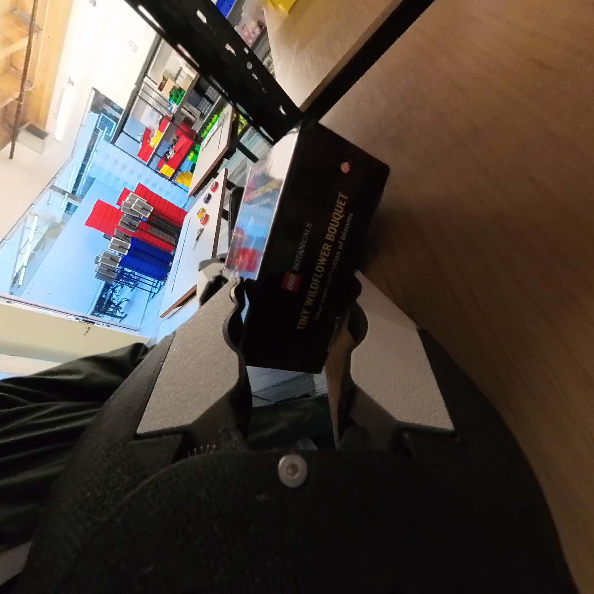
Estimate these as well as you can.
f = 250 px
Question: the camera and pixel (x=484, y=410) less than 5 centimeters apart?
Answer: No

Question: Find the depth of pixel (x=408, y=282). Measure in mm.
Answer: 143 millimeters

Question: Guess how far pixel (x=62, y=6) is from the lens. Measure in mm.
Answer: 3949 millimeters

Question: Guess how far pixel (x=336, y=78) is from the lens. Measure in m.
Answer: 0.321 meters

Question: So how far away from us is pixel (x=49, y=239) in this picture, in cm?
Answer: 483.9 centimeters

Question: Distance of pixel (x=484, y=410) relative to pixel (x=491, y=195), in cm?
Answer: 11.5 centimeters

